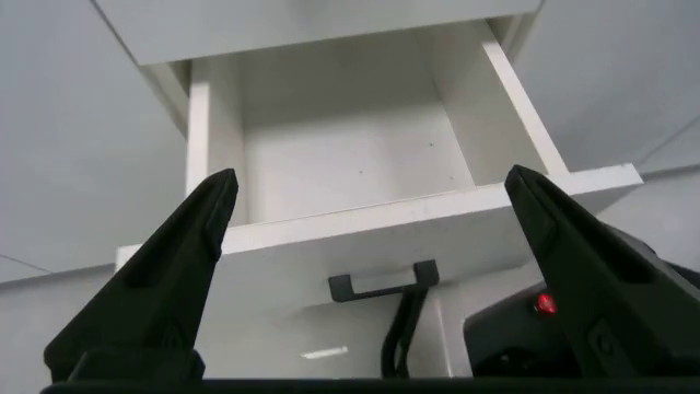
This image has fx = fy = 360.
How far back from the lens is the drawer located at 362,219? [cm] 25.3 cm.
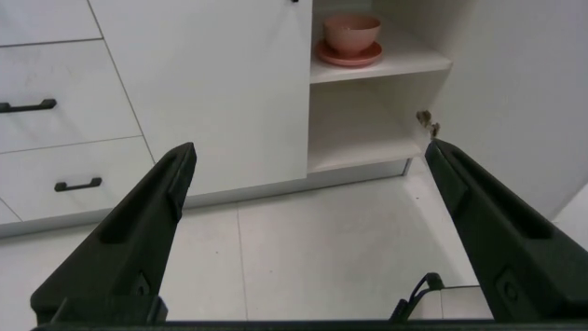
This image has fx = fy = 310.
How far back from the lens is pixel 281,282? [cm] 75.6 cm.
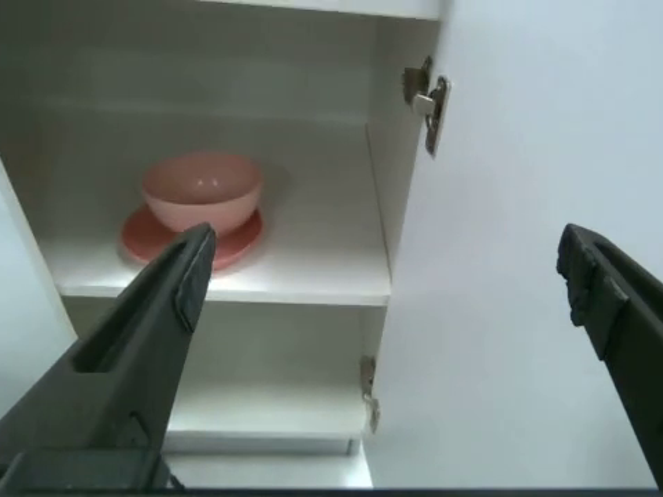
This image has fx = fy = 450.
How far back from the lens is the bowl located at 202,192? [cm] 58.5 cm.
